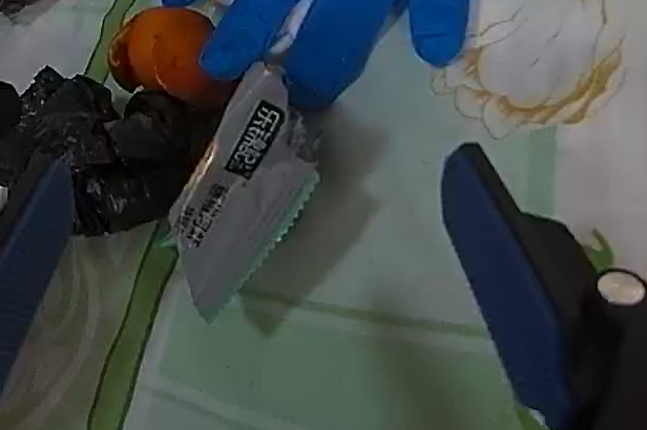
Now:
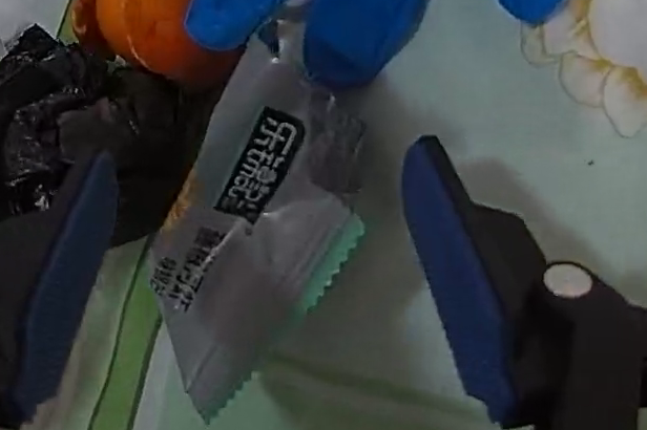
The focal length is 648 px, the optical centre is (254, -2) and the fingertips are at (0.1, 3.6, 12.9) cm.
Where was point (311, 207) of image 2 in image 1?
[286, 167]
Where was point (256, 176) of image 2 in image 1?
[253, 145]
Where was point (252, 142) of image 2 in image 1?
[251, 122]
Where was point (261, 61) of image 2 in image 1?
[258, 72]
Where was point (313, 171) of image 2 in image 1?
[287, 142]
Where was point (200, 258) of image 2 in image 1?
[210, 206]
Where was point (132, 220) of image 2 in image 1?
[157, 202]
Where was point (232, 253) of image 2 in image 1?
[232, 203]
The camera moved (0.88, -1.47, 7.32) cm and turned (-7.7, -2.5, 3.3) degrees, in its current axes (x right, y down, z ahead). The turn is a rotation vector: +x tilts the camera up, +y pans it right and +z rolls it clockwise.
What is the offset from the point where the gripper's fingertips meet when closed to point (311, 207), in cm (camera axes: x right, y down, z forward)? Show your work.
Same point in image 1: (286, 167)
Lens distortion: small
Without the rotation = (286, 167) rotated by (7.7, 2.5, -3.3) degrees = (320, 74)
Parallax in y = 74 − 207 = -133 px
Pixels from centre = 74 − (-2) = 76 px
Depth = (focal length × move down − pixels from centre × move ahead) ÷ parallax = (648 × (-1.47) − 76 × 7.32) ÷ (-133) = (-952.56 − 556.32) ÷ (-133) = -1508.88 ÷ (-133) = 11.3 cm
Right of the camera = (x − centre x) × depth ÷ focal length = (311 − 254) × 11.3 ÷ 648 = 1.0 cm
Down from the camera = (y − centre y) × depth ÷ focal length = (207 − (-2)) × 11.3 ÷ 648 = 3.6 cm
From the fingertips = (right, down, depth) − fingertips = (1.0, 3.6, 11.3) − (0.1, 3.6, 12.9) = (0.9, 0.0, -1.6) cm
Would the fingertips close on that exact spot? yes
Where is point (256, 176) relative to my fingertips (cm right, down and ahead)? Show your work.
Same point in image 1: (253, 145)
Lens distortion: small
Without the rotation = (253, 145) rotated by (7.7, 2.5, -3.3) degrees = (287, 55)
Parallax in y = 55 − 176 = -121 px
Pixels from centre = 55 − (-2) = 57 px
Depth = (focal length × move down − pixels from centre × move ahead) ÷ parallax = (648 × (-1.47) − 57 × 7.32) ÷ (-121) = (-952.56 − 417.24) ÷ (-121) = -1369.8 ÷ (-121) = 11.3 cm
Right of the camera = (x − centre x) × depth ÷ focal length = (256 − 254) × 11.3 ÷ 648 = 0.0 cm
Down from the camera = (y − centre y) × depth ÷ focal length = (176 − (-2)) × 11.3 ÷ 648 = 3.1 cm
From the fingertips = (right, down, depth) − fingertips = (0.0, 3.1, 11.3) − (0.1, 3.6, 12.9) = (-0.1, -0.5, -1.6) cm
Would the fingertips close on that exact spot? yes
